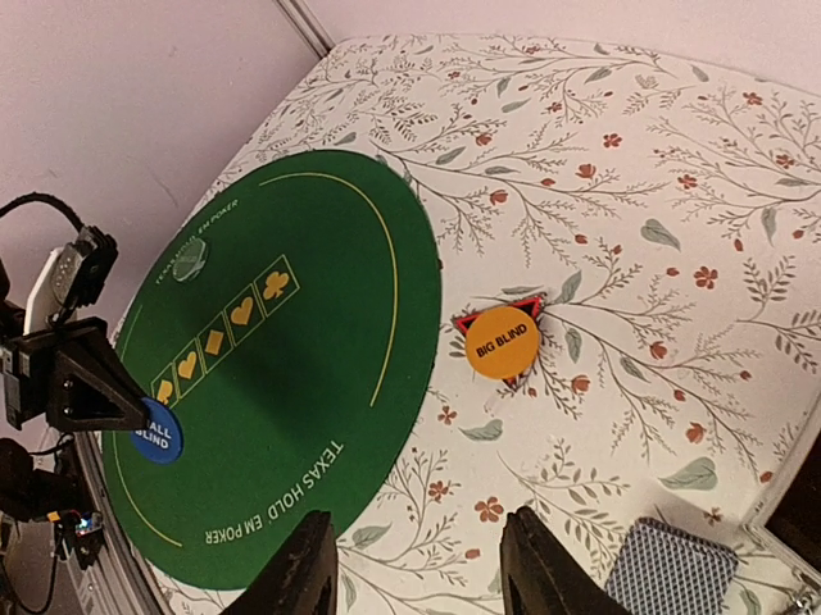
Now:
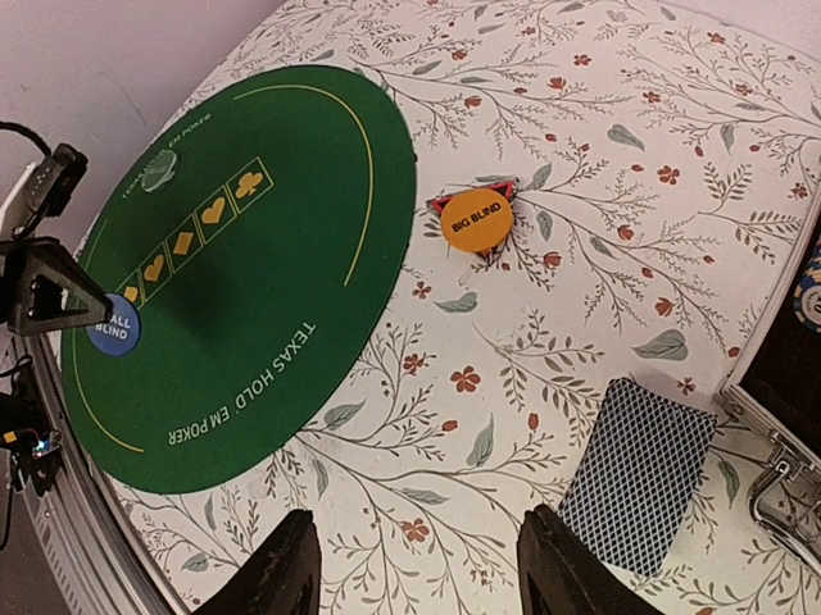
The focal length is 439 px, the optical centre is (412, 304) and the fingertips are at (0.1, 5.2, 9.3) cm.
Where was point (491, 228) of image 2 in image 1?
[516, 353]
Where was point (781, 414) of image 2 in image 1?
[807, 555]
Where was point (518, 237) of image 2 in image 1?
[546, 359]
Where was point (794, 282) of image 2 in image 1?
out of view
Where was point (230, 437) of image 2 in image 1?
[263, 544]
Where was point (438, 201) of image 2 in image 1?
[462, 320]
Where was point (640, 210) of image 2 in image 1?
[675, 323]
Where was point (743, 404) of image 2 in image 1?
[768, 544]
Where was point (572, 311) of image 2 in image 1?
[599, 441]
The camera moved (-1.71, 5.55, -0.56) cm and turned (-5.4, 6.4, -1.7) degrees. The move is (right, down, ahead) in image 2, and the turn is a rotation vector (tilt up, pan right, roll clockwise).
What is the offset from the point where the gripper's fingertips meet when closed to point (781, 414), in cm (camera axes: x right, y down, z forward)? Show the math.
In image 1: (807, 555)
Lens distortion: too large to triangulate
Depth: about 16.2 cm
Right of the camera: about 18.7 cm
Down from the camera: about 5.6 cm
From the fingertips = (right, down, depth) - fingertips = (18.7, 5.6, 16.2) - (0.1, 5.2, 9.3) = (18.6, 0.4, 6.9) cm
Would closing now pinch that exact spot? no
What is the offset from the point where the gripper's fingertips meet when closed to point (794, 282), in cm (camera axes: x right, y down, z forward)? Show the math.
In image 1: out of view, so can't triangulate
Depth: about 18.2 cm
Right of the camera: about 21.7 cm
Down from the camera: about -1.3 cm
From the fingertips = (right, down, depth) - fingertips = (21.7, -1.3, 18.2) - (0.1, 5.2, 9.3) = (21.6, -6.5, 8.9) cm
Would closing now pinch that exact spot? no
